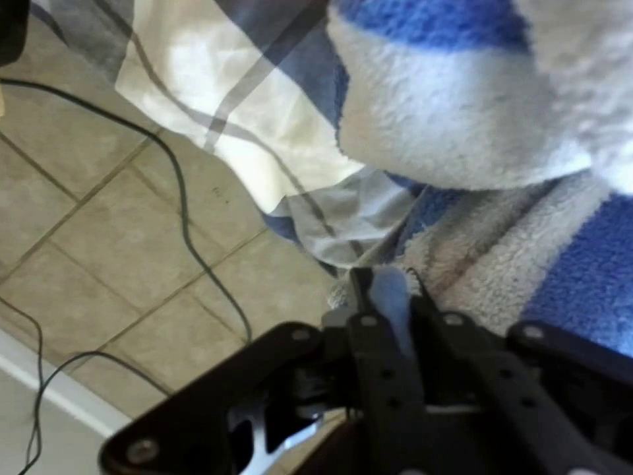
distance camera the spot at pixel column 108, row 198 109 cm
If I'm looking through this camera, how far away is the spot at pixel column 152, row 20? 26 cm
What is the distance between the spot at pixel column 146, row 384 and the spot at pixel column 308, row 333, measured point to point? 150 cm
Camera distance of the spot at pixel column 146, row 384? 146 cm
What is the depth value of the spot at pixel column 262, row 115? 28 cm
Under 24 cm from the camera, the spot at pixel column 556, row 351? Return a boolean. true
